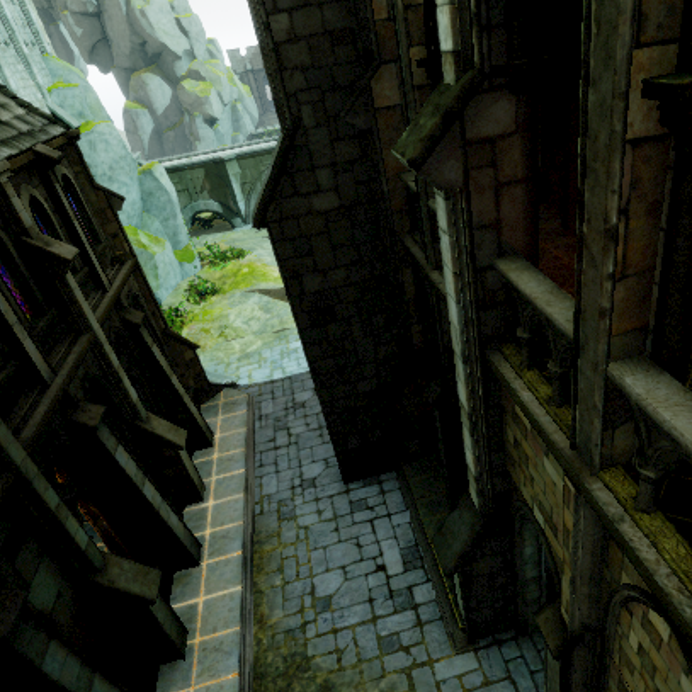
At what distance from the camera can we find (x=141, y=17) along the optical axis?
64872 millimetres

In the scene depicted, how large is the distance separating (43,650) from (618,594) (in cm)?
790

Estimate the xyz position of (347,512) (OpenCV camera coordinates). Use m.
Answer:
(0.08, 4.59, 14.53)

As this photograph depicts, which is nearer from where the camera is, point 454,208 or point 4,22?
point 454,208

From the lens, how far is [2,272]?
39.6 ft

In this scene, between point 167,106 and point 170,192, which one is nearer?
point 170,192

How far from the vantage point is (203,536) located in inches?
576

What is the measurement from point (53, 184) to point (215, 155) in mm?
27276

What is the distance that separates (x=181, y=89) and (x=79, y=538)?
64375mm

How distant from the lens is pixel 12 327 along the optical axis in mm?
10841

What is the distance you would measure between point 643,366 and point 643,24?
2307mm

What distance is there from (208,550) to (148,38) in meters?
65.3

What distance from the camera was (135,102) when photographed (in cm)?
6833

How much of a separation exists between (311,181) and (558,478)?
8.29m

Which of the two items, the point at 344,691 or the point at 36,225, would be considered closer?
the point at 344,691

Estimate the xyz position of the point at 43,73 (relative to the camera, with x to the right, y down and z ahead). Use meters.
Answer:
(-13.07, -11.72, 28.22)

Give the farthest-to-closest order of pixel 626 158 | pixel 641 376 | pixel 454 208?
1. pixel 454 208
2. pixel 641 376
3. pixel 626 158

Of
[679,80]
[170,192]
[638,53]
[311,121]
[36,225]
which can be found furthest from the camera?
[170,192]

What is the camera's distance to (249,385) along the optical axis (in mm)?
21988

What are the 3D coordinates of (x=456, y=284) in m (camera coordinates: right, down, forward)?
(1.45, -0.76, 7.05)

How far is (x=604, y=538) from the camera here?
198 inches

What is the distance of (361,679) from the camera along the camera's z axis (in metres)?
10.3

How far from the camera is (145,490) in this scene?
12.8m
